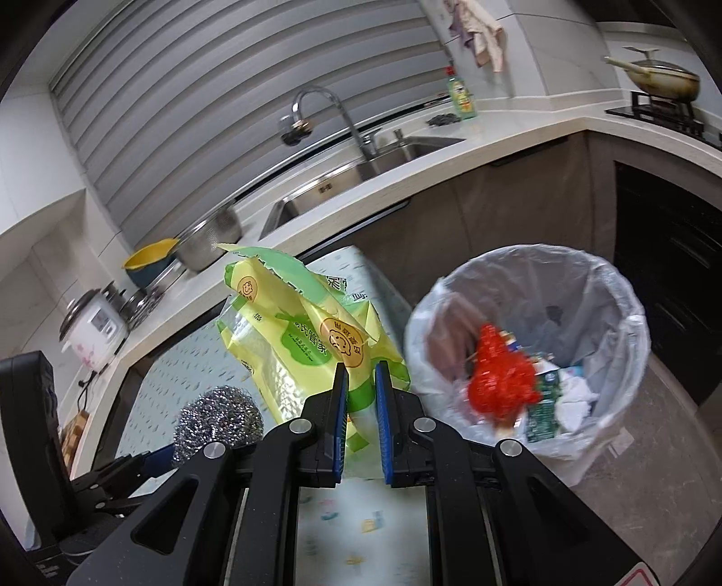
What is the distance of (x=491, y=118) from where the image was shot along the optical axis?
706 mm

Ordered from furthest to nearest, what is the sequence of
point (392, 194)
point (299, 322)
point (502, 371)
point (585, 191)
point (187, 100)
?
point (187, 100)
point (585, 191)
point (392, 194)
point (502, 371)
point (299, 322)

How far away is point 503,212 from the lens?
0.60 metres

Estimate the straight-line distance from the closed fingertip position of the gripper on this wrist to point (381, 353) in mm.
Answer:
15

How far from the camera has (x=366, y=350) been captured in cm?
11.3

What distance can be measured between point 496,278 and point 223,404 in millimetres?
329

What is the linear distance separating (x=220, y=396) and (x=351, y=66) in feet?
3.86

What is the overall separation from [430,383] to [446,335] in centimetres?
9.1

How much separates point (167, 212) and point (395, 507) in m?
1.30

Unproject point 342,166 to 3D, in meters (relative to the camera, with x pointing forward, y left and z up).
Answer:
(0.955, 0.075, 0.509)

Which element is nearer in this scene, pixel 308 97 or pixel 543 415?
pixel 543 415

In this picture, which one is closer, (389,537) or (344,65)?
(389,537)

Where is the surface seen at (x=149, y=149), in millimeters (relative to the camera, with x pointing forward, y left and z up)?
(774, 890, 640)

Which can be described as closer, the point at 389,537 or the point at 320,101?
the point at 389,537

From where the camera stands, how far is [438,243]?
24.26 inches

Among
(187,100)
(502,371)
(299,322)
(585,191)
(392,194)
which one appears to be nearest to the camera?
(299,322)

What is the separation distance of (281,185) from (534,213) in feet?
2.87

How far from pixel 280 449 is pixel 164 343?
0.75m

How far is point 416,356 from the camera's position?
0.25 metres

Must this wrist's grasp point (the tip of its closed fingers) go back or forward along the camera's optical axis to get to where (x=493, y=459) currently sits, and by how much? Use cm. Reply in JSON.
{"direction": "back", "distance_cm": 6.6}

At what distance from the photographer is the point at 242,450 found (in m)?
0.07

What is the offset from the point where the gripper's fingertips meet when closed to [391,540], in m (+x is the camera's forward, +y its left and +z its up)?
(0.015, -0.019, -0.132)

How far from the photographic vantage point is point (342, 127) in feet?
3.12

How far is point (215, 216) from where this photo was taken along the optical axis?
26.65 inches

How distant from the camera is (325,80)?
0.82 m

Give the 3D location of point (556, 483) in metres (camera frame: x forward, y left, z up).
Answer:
(0.047, -0.049, -0.045)

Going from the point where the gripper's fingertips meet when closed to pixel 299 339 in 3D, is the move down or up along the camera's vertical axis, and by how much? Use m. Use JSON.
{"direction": "up", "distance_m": 0.019}
